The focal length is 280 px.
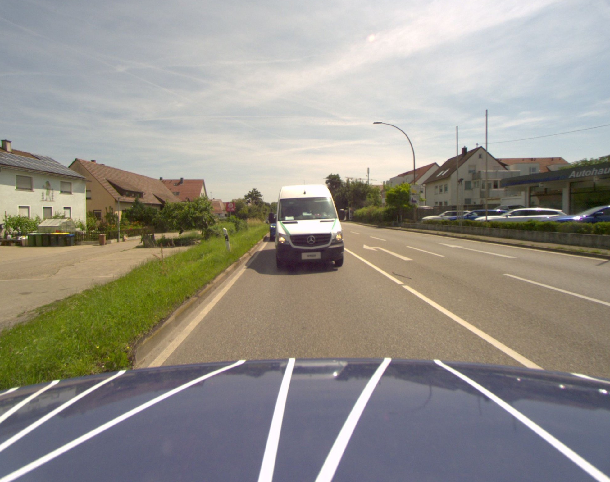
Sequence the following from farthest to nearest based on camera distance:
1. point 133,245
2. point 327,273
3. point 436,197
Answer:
point 436,197 → point 133,245 → point 327,273

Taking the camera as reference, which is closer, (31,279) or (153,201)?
(31,279)

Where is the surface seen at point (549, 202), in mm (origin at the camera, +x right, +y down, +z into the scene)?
(23312, -3792, 28006)

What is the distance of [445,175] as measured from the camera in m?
47.7

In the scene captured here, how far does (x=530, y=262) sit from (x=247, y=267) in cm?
865

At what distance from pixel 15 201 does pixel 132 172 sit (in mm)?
28725

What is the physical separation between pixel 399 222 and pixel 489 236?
570 inches

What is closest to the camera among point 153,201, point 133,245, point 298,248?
point 298,248

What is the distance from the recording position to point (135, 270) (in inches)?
403

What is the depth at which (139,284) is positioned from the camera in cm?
807

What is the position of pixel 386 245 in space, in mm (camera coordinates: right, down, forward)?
(4011, 162, 14445)

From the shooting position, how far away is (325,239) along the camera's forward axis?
7.67m

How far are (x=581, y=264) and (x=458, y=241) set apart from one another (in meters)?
6.48

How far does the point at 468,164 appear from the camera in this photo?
45436 millimetres

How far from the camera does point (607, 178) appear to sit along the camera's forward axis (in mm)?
18669

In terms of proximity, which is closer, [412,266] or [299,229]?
[299,229]

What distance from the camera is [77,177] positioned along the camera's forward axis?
100 ft

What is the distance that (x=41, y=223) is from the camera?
25386mm

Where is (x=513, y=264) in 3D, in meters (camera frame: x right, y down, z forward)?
(6.20, 0.65, 8.85)

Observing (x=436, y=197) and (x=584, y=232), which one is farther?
(x=436, y=197)

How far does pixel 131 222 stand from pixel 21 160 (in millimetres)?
13991

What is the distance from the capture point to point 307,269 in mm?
8672

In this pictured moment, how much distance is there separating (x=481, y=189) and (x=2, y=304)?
51.1 m
